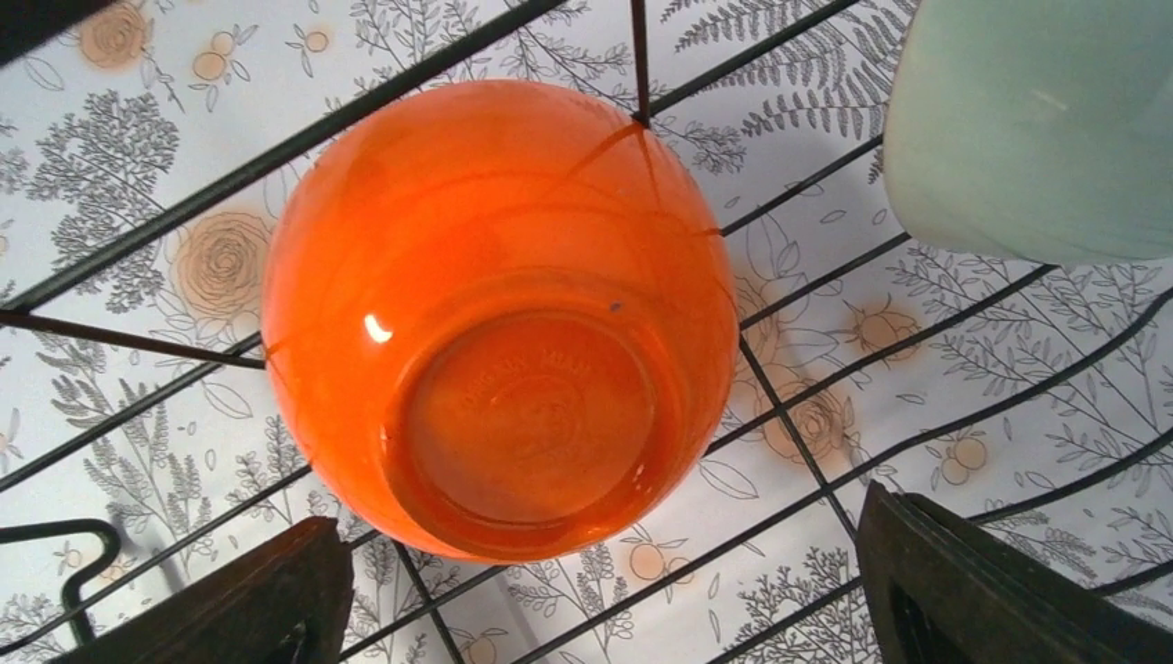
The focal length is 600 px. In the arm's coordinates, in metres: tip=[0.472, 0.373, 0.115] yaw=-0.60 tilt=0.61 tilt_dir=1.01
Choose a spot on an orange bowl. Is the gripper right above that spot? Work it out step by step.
Orange bowl: at (498, 311)
Where the gripper would land: (605, 528)
Offset right in the picture ≈ -0.017 m
Offset up in the picture ≈ 0.038 m
Picture right, in the arm's axes = (cos(yaw), sin(yaw)) = (cos(-0.60), sin(-0.60)) = (0.825, -0.565)
Picture up, in the arm's axes = (-sin(yaw), cos(yaw)) = (0.565, 0.825)
Move = offset right · picture right + offset up · picture up = -0.017 · (0.825, -0.565) + 0.038 · (0.565, 0.825) = (0.007, 0.041) m
Goal = tip + move = (0.472, 0.373) + (0.007, 0.041) = (0.479, 0.414) m
Distance to move = √(0.007² + 0.041²) = 0.042 m
Lined up (within 0.02 m)? 0.042 ≥ 0.02, so no
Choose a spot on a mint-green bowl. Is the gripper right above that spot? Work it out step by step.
Mint-green bowl: at (1038, 125)
Where the gripper would land: (605, 528)
Offset right in the picture ≈ 0.081 m
Offset up in the picture ≈ 0.074 m
Picture right, in the arm's axes = (cos(yaw), sin(yaw)) = (cos(-0.60), sin(-0.60)) = (0.825, -0.565)
Picture up, in the arm's axes = (-sin(yaw), cos(yaw)) = (0.565, 0.825)
Move = offset right · picture right + offset up · picture up = 0.081 · (0.825, -0.565) + 0.074 · (0.565, 0.825) = (0.109, 0.015) m
Goal = tip + move = (0.472, 0.373) + (0.109, 0.015) = (0.581, 0.388) m
Distance to move = √(0.109² + 0.015²) = 0.110 m
Lined up (within 0.02 m)? 0.110 ≥ 0.02, so no
